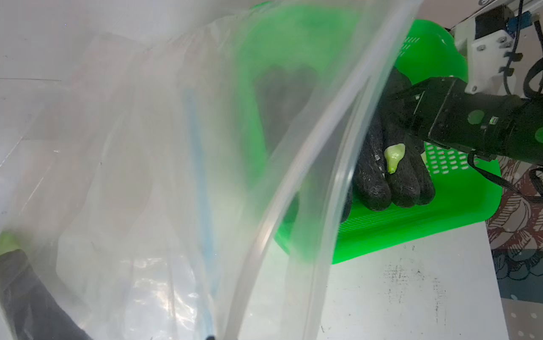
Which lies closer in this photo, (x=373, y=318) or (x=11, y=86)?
(x=11, y=86)

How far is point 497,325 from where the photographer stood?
54.6cm

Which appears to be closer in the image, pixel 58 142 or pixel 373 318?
pixel 58 142

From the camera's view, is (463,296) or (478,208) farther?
(463,296)

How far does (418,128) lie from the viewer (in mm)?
387

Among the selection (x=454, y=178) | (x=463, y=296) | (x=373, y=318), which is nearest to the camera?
(x=373, y=318)

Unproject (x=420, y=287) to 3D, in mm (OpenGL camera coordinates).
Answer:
(221, -171, -479)

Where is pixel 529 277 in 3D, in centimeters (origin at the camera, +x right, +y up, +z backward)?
(44.9, -18.3, -59.5)

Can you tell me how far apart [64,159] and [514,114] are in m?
0.452

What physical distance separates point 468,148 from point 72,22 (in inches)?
18.31

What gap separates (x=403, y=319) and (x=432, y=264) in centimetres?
10.5

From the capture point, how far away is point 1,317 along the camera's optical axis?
0.685 feet

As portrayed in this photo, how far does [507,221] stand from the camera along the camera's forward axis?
0.632 meters

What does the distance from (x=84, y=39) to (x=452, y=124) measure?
1.405 ft

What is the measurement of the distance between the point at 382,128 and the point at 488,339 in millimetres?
377

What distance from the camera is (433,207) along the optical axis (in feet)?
1.446

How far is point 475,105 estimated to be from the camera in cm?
35.3

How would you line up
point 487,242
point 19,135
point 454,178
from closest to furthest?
point 19,135 < point 454,178 < point 487,242

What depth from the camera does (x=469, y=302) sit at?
52.6 centimetres

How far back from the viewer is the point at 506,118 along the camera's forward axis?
333 millimetres

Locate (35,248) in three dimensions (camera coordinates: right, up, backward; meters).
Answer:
(-0.228, -0.071, -0.234)

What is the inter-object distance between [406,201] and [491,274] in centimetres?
27.1

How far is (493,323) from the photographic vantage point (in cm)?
54.2
